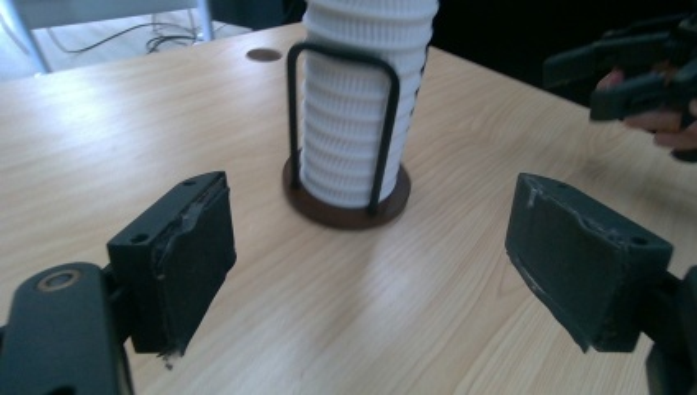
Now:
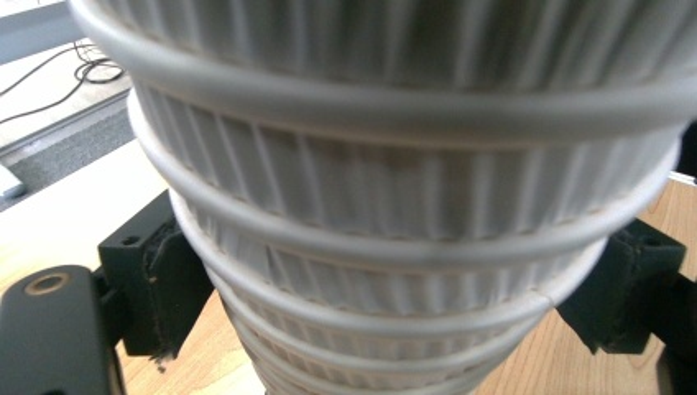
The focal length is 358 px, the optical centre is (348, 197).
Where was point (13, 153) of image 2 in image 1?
hidden
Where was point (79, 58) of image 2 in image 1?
[154, 32]
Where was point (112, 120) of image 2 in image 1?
hidden
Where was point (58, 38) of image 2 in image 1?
[144, 8]
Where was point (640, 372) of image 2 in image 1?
hidden
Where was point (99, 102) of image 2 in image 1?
hidden
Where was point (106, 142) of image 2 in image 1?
hidden
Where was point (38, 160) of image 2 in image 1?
hidden
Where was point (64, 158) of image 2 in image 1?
hidden
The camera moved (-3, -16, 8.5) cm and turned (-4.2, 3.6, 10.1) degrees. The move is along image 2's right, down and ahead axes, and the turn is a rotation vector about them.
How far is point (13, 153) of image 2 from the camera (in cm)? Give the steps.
Same point in image 1: hidden, so can't triangulate
Depth by eye ~ 135.2 cm
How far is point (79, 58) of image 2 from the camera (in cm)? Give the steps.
Same point in image 1: (154, 32)
Lens distortion: small
With the camera's turn undone = (154, 32) rotated by (4.2, -3.6, -10.1) degrees = (86, 34)
Shift in y = 34 - 58 = -24 px
Pixels from centre = 34 - 197 = -163 px
Depth = (focal length * move down - pixels from centre * move ahead) / shift = (358 * (-16) - (-163) * 8.5) / (-24) = (-5728 - (-1385.5)) / (-24) = -4342.5 / (-24) = 180.9 cm
